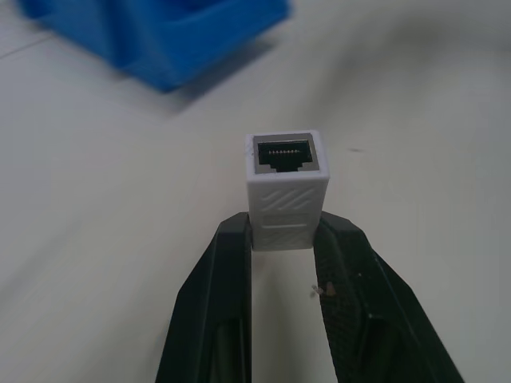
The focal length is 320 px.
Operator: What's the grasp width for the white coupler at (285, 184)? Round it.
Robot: ~2cm
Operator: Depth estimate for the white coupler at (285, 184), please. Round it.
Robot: ~8cm
